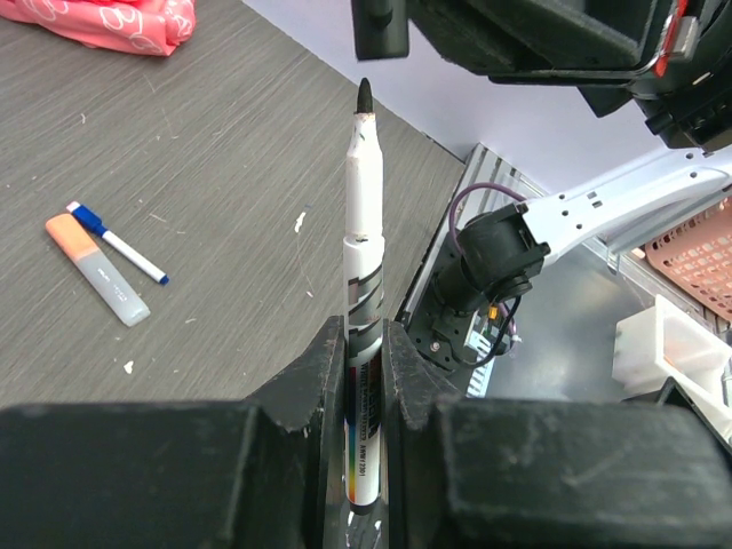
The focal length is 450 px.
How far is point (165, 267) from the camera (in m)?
0.43
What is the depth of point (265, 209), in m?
0.51
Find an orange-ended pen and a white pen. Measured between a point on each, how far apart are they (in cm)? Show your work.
Orange-ended pen: at (64, 229), depth: about 38.6 cm
White pen: at (85, 216), depth: about 40.5 cm
Offset across the image: about 1.5 cm
Depth offset = 40.5 - 38.6 = 1.9 cm
Total distance = sqrt(offset across the image^2 + depth offset^2) = sqrt(1.5^2 + 1.9^2) = 2.4 cm
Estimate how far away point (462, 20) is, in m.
0.11
